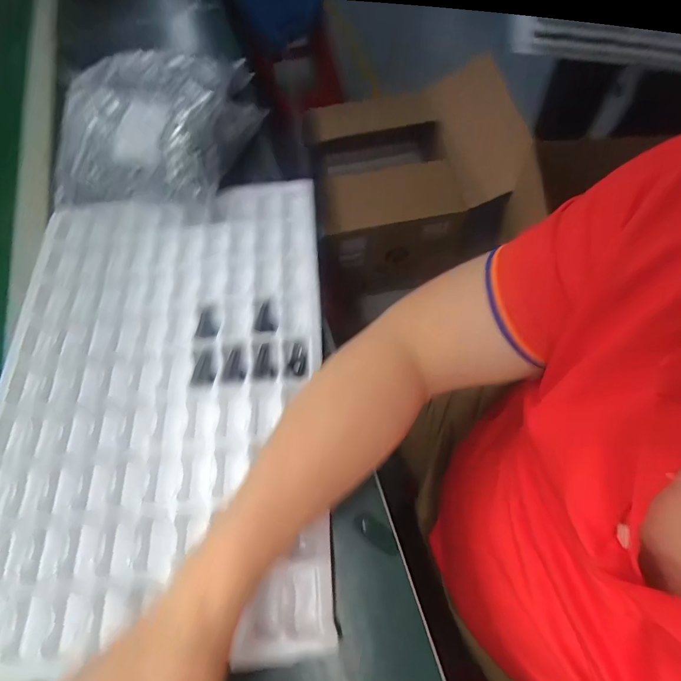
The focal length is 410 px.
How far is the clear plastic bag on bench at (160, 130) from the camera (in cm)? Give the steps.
Endpoints: (61, 117), (265, 117)
True size ≈ 25.2 cm
Size in pixels = 265 − 61 = 204 px
Distance = focal length × true size ÷ size in pixels = 410 × 25.2 ÷ 204 = 50.6 cm
